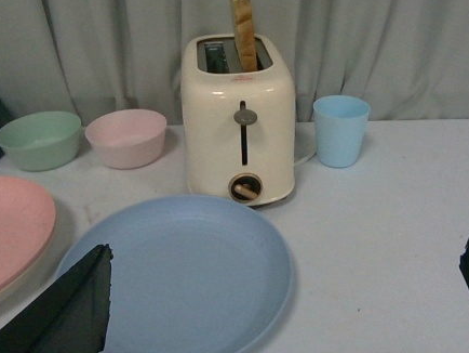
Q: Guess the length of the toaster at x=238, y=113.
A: About 18.0 cm.
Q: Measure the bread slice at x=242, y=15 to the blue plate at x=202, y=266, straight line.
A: About 28.5 cm apart.
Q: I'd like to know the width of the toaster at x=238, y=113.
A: That'd be about 12.7 cm.
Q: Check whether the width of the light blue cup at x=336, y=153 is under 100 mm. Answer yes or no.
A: Yes
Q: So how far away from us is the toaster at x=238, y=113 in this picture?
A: Depth: 44.8 cm.
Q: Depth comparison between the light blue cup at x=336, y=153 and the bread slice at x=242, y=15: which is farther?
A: The light blue cup is the more distant one.
